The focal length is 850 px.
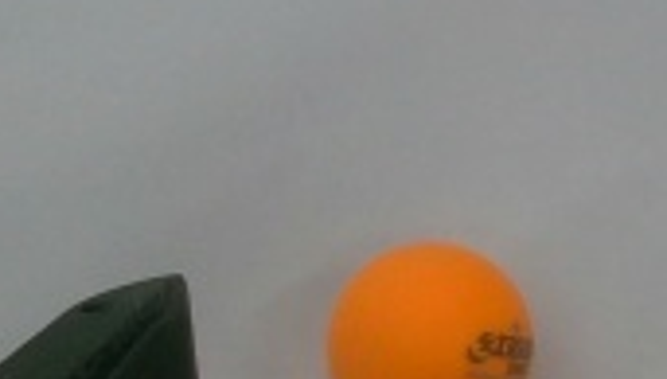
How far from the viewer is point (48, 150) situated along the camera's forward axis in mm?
218

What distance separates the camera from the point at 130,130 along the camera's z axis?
0.727 ft

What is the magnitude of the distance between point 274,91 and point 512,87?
6.3 cm

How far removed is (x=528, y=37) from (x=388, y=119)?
0.168 ft

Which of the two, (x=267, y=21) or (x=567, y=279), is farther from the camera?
(x=267, y=21)

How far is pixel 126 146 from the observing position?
0.219 meters

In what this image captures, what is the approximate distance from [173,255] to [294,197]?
0.102 feet

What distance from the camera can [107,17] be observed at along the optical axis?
0.802ft

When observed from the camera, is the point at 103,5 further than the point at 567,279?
Yes

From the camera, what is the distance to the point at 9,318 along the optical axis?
19.2 centimetres

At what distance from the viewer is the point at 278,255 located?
7.86 inches

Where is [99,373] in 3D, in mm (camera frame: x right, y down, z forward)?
(-20, 16, 76)

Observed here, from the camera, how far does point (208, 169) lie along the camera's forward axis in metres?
0.214

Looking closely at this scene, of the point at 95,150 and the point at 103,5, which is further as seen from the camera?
the point at 103,5

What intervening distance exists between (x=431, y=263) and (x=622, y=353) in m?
0.059

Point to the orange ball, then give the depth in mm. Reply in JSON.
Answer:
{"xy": [431, 349], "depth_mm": 145}

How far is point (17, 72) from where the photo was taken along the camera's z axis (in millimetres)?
233

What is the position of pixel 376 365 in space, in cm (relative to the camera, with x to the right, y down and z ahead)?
(0.8, 3.1, 14.9)
